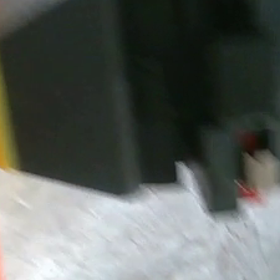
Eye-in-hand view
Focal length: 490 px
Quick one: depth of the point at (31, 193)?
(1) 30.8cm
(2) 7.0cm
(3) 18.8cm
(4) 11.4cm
3

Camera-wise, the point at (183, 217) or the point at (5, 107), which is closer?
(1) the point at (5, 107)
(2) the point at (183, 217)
1

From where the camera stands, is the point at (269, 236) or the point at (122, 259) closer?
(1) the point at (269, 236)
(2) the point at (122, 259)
2

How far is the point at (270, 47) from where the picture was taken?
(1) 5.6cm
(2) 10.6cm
2

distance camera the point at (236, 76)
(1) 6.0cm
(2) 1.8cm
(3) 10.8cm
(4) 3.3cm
3

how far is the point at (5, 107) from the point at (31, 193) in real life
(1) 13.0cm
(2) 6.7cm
2

